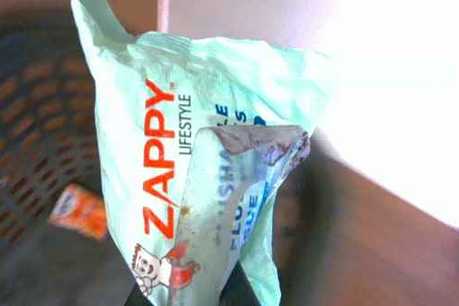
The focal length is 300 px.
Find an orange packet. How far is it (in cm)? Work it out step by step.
Position in the image: (77, 214)
Edges: (76, 229), (89, 192)
Apparent size = sqrt((89 - 76)**2 + (229 - 192)**2) = 39 px
Actual size ~ 5.2 cm
Depth = focal length * actual size / apparent size = 300 * 5.2 / 39 = 40.0 cm
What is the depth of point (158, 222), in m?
0.075
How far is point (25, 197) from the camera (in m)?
0.355
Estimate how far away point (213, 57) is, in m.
0.103
